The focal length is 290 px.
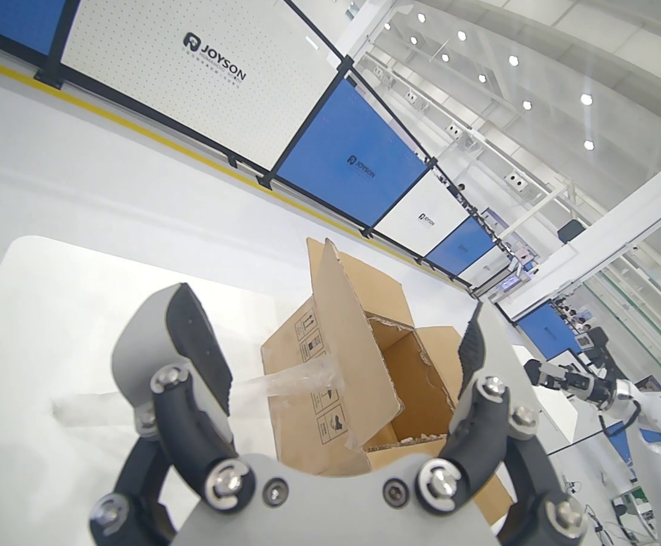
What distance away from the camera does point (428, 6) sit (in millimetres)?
6113

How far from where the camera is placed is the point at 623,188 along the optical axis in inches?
186.56

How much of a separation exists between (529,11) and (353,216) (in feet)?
16.759

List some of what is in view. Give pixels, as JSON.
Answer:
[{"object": "box", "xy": [365, 381]}]

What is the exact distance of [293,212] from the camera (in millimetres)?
2565

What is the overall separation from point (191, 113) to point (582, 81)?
20.508ft

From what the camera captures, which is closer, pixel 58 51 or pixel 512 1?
pixel 58 51

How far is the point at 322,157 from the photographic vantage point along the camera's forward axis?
2555 mm

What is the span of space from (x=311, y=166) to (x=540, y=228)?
5316mm

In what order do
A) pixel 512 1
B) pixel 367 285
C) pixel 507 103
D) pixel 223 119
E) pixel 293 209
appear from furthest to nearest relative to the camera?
pixel 507 103, pixel 512 1, pixel 293 209, pixel 223 119, pixel 367 285

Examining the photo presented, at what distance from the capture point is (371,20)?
554.3cm

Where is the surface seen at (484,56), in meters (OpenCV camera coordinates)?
(3.132, -4.425, 5.778)

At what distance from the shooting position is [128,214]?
1369mm

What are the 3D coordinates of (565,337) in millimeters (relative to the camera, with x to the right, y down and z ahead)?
(3969, 1089, 4569)

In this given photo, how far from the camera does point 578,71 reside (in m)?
4.694

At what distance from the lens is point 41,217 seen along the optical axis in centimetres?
107.0

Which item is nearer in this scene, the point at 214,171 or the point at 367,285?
the point at 367,285

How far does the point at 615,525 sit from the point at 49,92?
6.128 m
